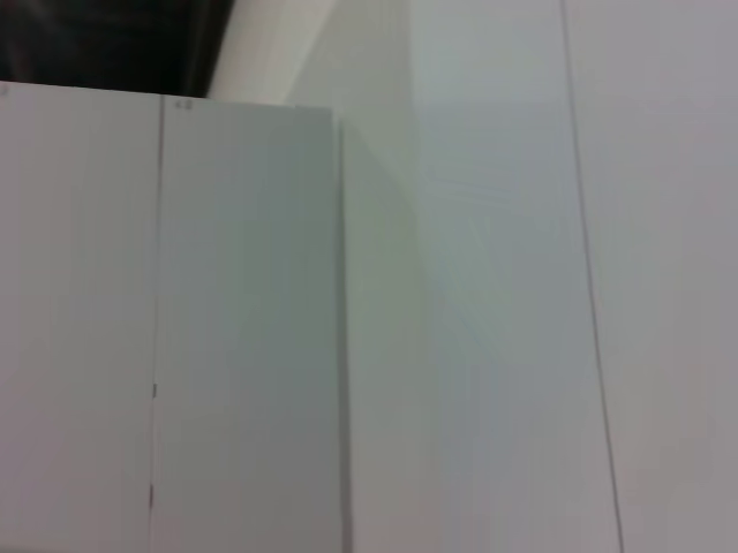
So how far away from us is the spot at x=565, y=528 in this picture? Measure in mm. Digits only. 642
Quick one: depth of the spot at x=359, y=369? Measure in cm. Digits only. 115.3
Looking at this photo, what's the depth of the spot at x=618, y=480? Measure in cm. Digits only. 58.3
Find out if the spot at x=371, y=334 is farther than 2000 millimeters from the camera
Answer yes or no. No.
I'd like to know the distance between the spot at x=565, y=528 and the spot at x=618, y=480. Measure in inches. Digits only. 3.5
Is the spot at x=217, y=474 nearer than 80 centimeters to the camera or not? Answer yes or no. No.
